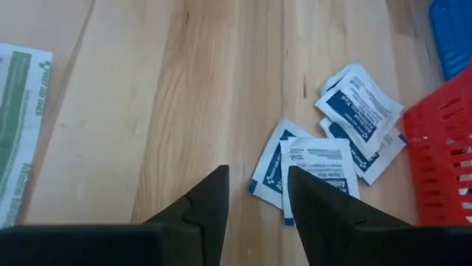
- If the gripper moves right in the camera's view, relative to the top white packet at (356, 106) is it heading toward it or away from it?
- toward it
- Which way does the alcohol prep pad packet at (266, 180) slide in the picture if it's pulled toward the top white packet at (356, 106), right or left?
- right
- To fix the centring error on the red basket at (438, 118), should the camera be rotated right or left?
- right
